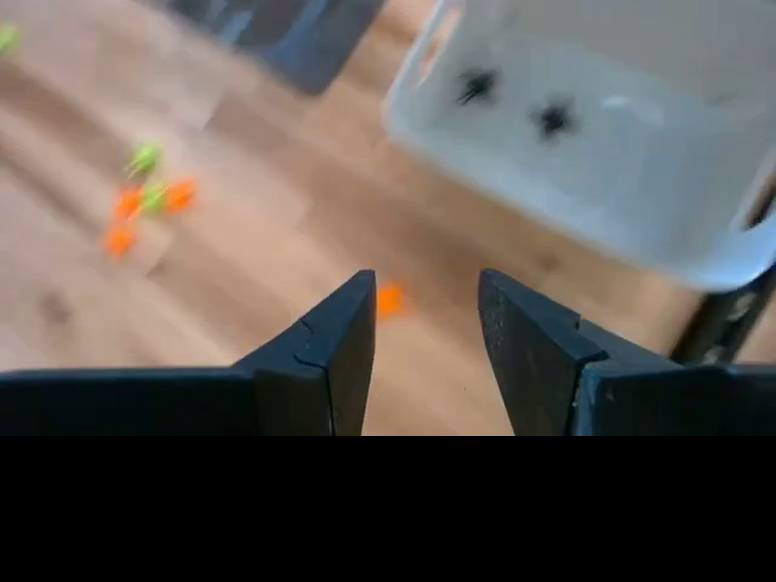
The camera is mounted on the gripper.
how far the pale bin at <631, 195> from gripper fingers roughly 21.5 cm
